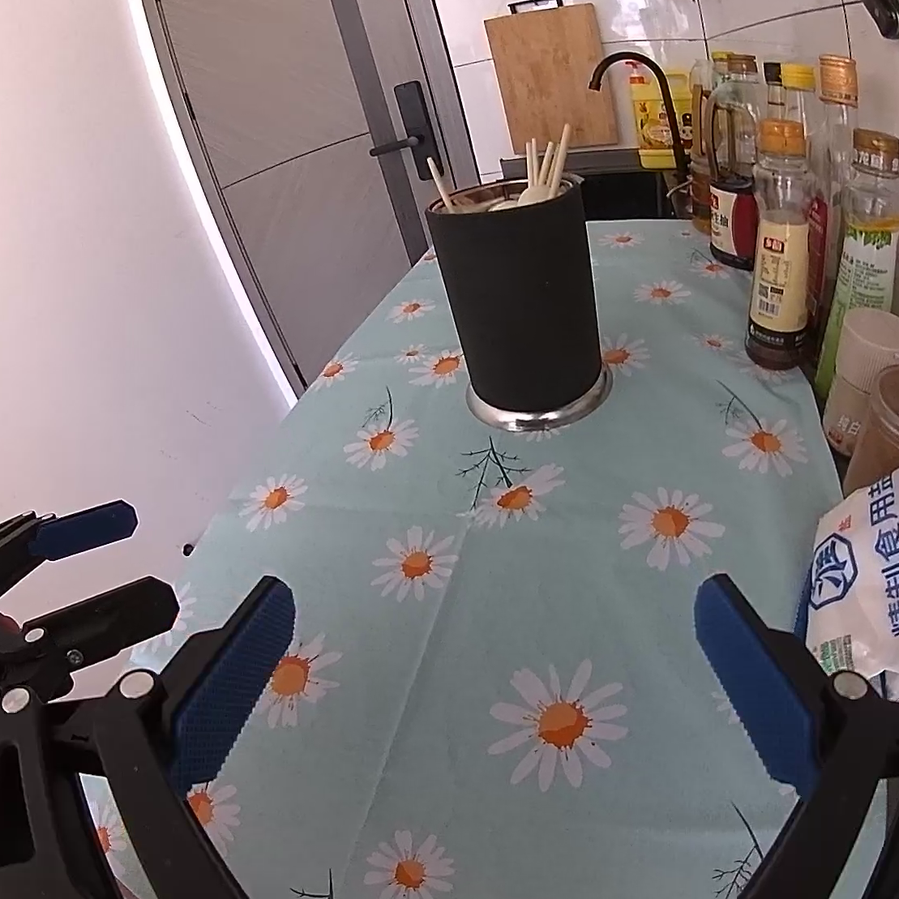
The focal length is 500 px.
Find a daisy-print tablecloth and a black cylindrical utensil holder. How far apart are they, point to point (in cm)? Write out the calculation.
Daisy-print tablecloth: pixel (497, 555), depth ≈ 28.8 cm
Black cylindrical utensil holder: pixel (525, 307), depth ≈ 31.1 cm
Offset in the image plane ≈ 15.4 cm
Depth offset = 31.1 − 28.8 = 2.3 cm
Straight-line distance = √(offset in the image plane² + depth offset²) = √(15.4² + 2.3²) = 15.6 cm
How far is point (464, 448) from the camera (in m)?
0.367
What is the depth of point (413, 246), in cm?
134.3
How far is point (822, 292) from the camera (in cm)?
30.9
